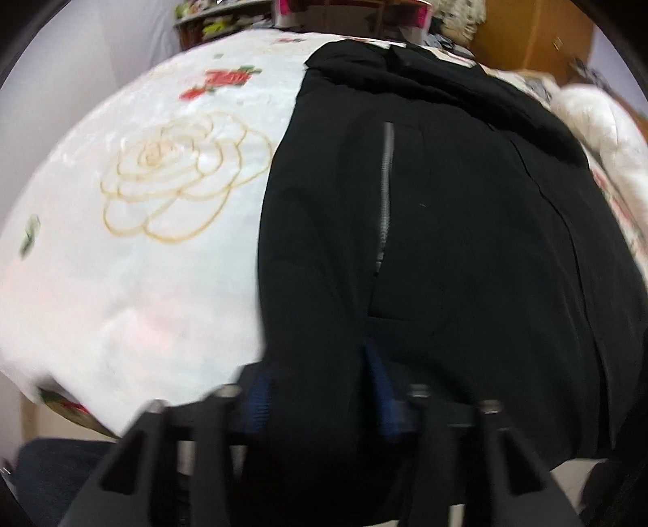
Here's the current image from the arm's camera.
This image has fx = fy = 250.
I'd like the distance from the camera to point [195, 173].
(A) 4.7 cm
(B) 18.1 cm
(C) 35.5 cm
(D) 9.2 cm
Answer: B
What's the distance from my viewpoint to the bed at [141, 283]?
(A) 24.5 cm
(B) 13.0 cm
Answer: B
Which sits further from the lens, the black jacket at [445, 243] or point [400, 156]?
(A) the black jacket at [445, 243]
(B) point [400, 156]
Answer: B
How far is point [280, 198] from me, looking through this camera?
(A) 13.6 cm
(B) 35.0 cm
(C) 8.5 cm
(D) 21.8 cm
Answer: A
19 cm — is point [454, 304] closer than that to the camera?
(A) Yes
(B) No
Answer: A
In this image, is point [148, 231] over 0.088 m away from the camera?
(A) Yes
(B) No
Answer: A
